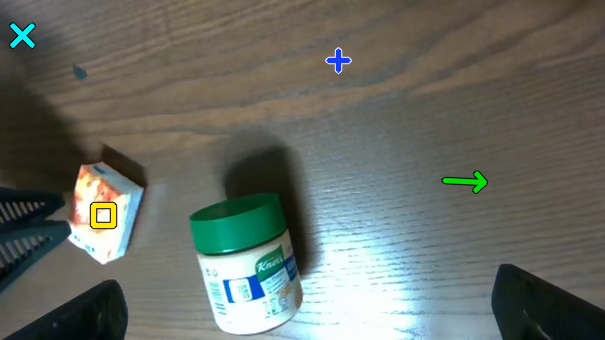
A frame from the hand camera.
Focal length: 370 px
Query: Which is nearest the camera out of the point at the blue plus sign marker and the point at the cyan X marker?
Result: The point at the blue plus sign marker.
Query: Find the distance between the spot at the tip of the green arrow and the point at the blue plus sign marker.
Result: 5.0 inches.
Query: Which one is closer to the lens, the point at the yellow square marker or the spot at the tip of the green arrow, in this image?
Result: The spot at the tip of the green arrow.
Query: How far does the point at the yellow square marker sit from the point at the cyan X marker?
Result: 7.2 inches.
